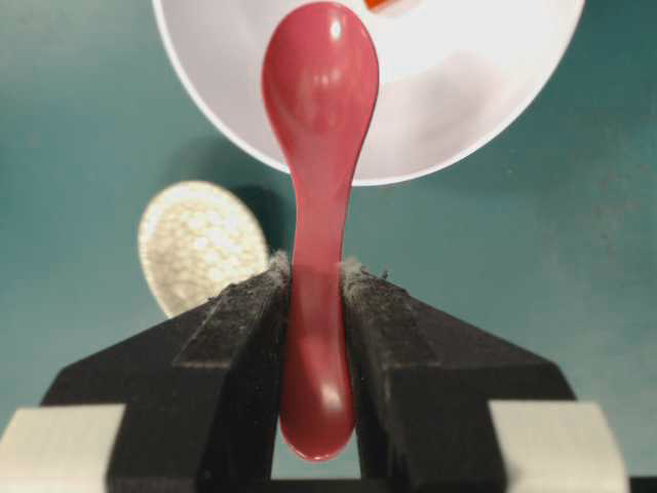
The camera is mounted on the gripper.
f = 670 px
- more remote of the spot at (587,413) and the spot at (379,136): The spot at (379,136)
- the spot at (585,438) depth from viewpoint: 73 millimeters
- measured depth of the spot at (581,351): 311 millimeters
